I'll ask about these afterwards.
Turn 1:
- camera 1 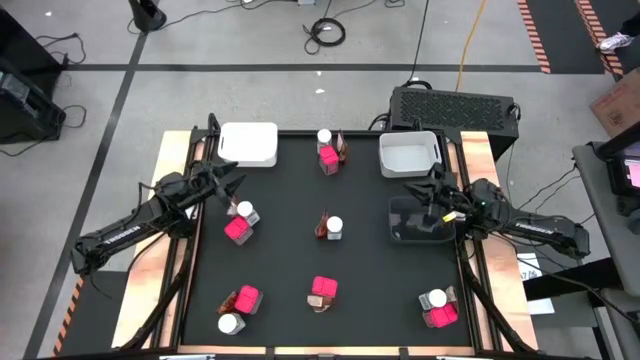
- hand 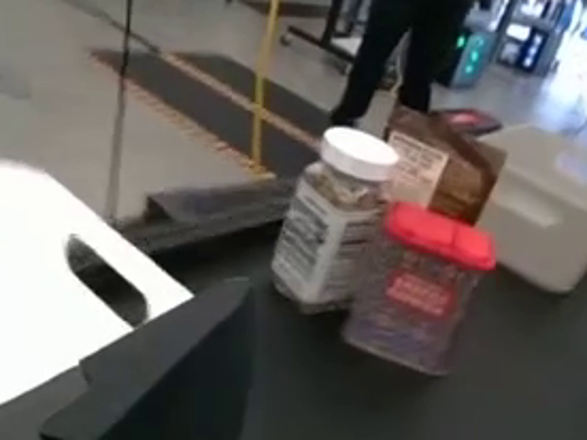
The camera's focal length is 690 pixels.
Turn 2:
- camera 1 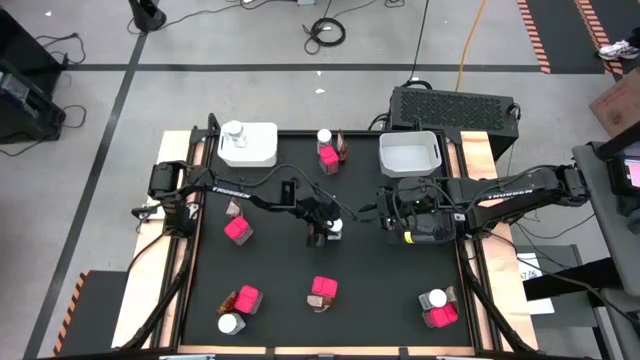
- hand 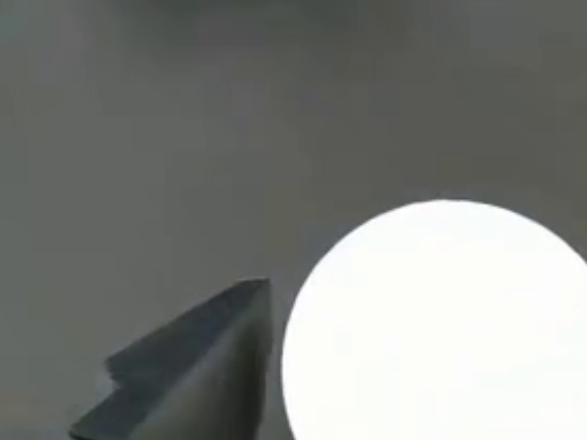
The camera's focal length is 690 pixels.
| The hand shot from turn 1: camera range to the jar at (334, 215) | 1.3 ft |
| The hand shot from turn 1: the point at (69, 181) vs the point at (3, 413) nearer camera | the point at (3, 413) |
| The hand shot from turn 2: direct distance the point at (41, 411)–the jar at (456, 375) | 0.5 ft |
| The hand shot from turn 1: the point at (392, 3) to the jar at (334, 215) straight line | 6.8 ft |
